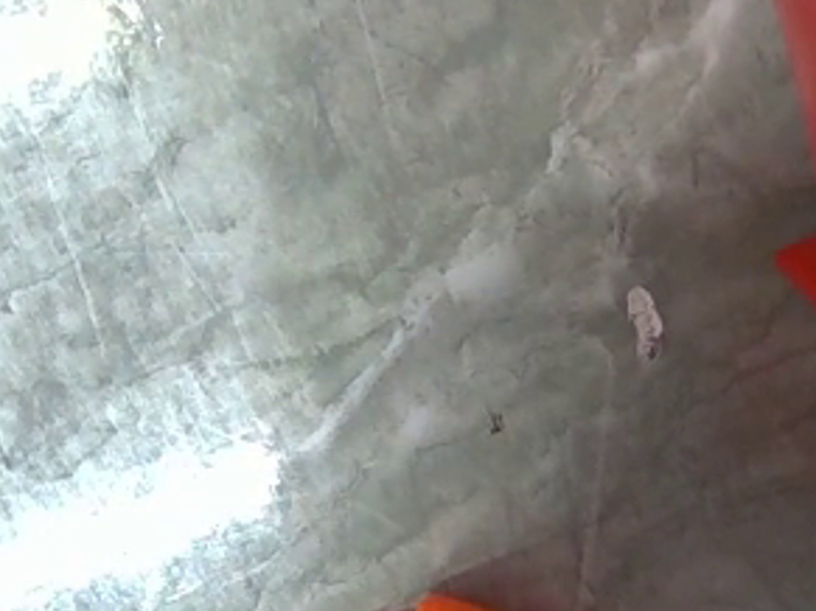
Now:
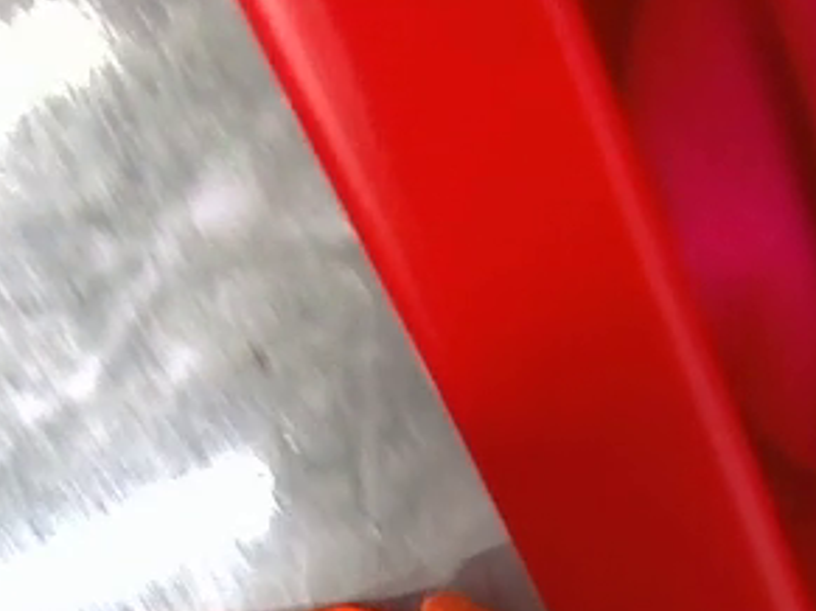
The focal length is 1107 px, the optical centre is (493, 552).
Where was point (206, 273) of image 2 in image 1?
[452, 338]
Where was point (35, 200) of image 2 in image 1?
[290, 261]
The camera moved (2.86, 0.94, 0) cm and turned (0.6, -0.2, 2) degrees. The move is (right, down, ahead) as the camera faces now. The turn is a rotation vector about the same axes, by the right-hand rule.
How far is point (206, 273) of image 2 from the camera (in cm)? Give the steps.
Same point in image 1: (452, 338)
Lens distortion: small
Without the rotation = (452, 338) rotated by (-0.6, 0.2, -2) degrees = (449, 352)
Shift in x = 449 - 206 = 243 px
Pixels from centre = 449 - 493 = -44 px
Depth = (focal length * move right - pixels from centre * move ahead) / shift = (1107 * 2.86 - (-44) * 0) / 243 = (3166.02 - 0) / 243 = 3166.02 / 243 = 13.0 cm
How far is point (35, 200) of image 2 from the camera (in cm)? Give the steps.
Same point in image 1: (290, 261)
Lens distortion: small
Without the rotation = (290, 261) rotated by (-0.6, 0.2, -2) degrees = (285, 281)
Shift in x = 285 - 35 = 250 px
Pixels from centre = 285 - 493 = -208 px
Depth = (focal length * move right - pixels from centre * move ahead) / shift = (1107 * 2.86 - (-208) * 0) / 250 = (3166.02 - 0) / 250 = 3166.02 / 250 = 12.7 cm
